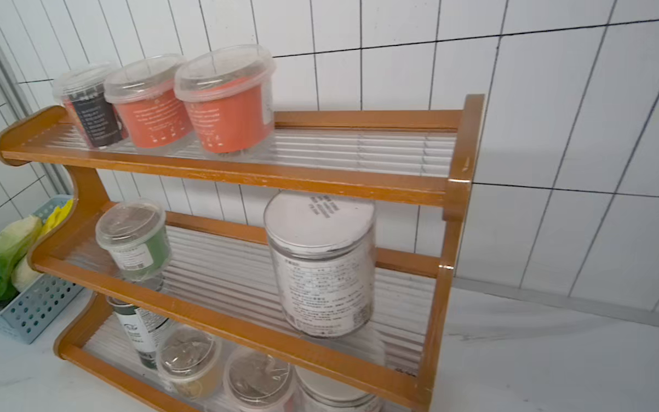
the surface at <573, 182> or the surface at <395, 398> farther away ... the surface at <573, 182>
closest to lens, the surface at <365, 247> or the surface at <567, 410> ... the surface at <365, 247>
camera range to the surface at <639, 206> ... 49 centimeters
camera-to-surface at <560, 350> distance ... 49 centimeters
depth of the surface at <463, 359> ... 48 centimeters
